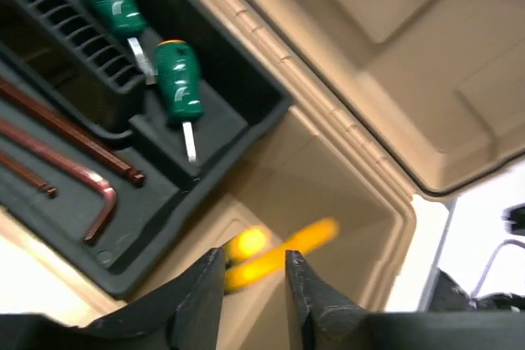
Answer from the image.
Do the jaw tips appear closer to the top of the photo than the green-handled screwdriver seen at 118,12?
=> No
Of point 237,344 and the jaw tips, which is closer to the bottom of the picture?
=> Point 237,344
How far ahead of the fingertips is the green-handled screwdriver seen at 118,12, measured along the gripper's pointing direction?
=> 0.195 metres
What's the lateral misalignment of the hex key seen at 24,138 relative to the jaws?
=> 0.144 metres to the left
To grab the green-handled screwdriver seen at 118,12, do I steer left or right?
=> Left
